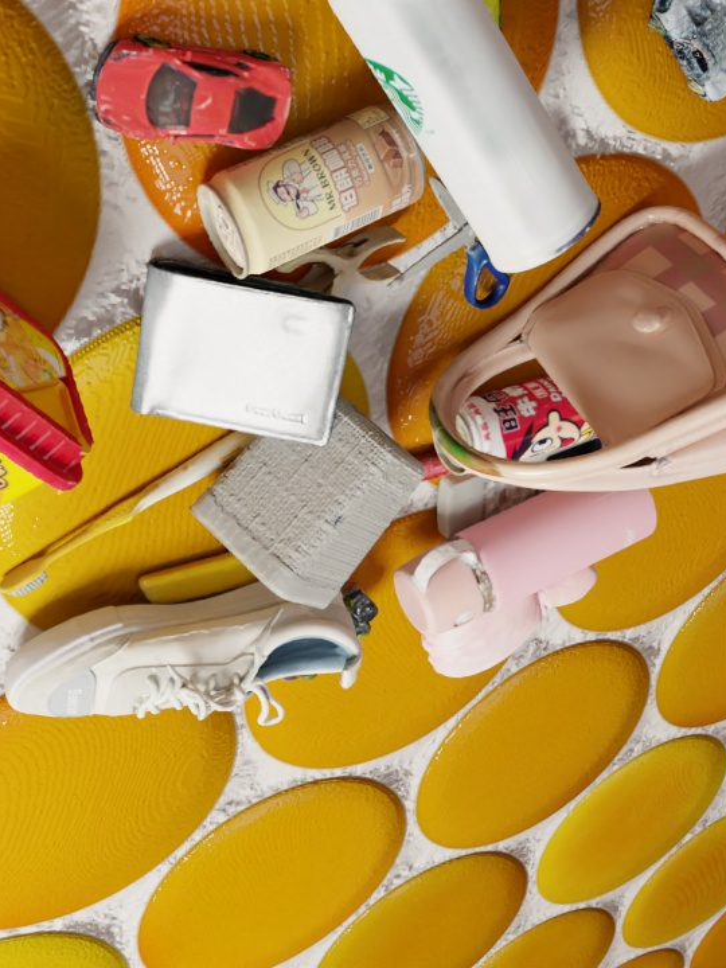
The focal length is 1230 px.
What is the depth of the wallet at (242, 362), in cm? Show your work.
Edges: (140, 334), (343, 371)
Actual span parallel to the image plane: about 11.9 cm
Span in pixels = sqrt((343 - 140)^2 + (371 - 334)^2) = 206 px
Depth = focal length * actual span / span in pixels = 1230 * 11.9 / 206 = 71.1 cm
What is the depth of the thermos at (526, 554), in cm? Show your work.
Edges: (400, 602), (652, 499)
Actual span parallel to the image plane: about 20.1 cm
Span in pixels = sqrt((652 - 400)^2 + (602 - 499)^2) = 272 px
Depth = focal length * actual span / span in pixels = 1230 * 20.1 / 272 = 90.9 cm
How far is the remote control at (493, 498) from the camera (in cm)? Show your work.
Edges: (436, 521), (599, 440)
Actual span parallel to the image plane: about 13.9 cm
Span in pixels = sqrt((599 - 436)^2 + (521 - 440)^2) = 182 px
Depth = focal length * actual span / span in pixels = 1230 * 13.9 / 182 = 93.9 cm
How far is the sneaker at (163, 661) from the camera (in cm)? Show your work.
Edges: (14, 652), (361, 664)
Actual span parallel to the image plane: about 23.1 cm
Span in pixels = sqrt((361 - 14)^2 + (664 - 652)^2) = 347 px
Depth = focal length * actual span / span in pixels = 1230 * 23.1 / 347 = 81.9 cm
